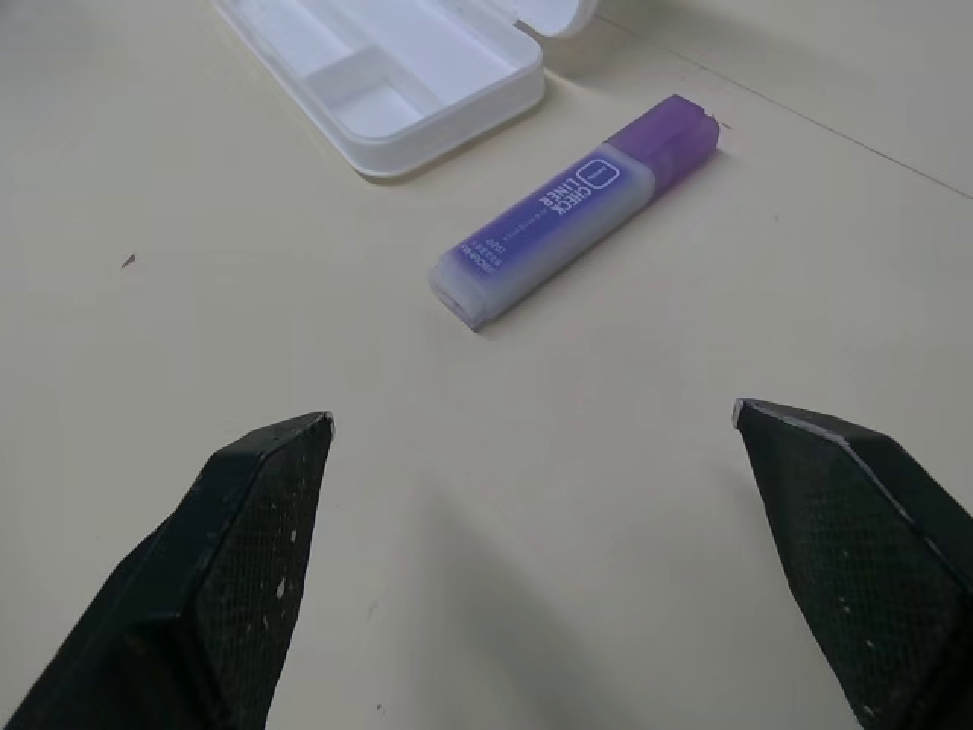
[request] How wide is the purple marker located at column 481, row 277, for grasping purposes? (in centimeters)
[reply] 2.6
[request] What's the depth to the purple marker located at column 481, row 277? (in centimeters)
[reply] 18.1
